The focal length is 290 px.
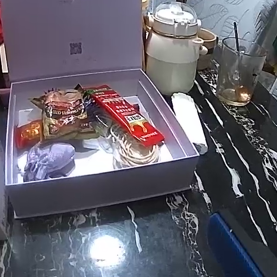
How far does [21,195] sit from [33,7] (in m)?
0.273

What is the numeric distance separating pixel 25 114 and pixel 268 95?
0.481 metres

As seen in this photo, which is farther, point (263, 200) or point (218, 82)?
point (218, 82)

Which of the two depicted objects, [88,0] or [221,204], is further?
[88,0]

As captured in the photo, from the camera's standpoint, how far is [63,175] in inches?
14.23

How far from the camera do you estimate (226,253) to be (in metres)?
0.099

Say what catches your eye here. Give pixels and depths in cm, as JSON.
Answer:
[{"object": "brown snack packet", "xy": [64, 115], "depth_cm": 36.5}, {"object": "red packet", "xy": [128, 118], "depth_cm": 40.0}, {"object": "purple soft pouch", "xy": [48, 161], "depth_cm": 34.0}, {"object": "small orange sweet", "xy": [29, 134], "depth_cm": 37.5}, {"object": "open lilac box", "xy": [95, 191], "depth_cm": 31.5}]

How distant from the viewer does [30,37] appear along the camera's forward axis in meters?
0.400

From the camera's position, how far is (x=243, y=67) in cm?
47.4

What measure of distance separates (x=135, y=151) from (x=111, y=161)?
3.7 cm

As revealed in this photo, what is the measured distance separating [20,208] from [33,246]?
0.045 metres

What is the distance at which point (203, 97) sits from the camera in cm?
53.9

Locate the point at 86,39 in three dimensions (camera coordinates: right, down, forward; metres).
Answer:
(-0.078, -0.155, 0.430)

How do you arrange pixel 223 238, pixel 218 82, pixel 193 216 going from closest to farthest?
pixel 223 238 < pixel 193 216 < pixel 218 82

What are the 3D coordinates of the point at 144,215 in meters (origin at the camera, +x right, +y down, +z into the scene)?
(0.008, 0.089, 0.333)

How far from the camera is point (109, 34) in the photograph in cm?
43.8

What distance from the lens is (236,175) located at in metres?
0.392

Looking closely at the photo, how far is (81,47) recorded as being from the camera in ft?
1.424
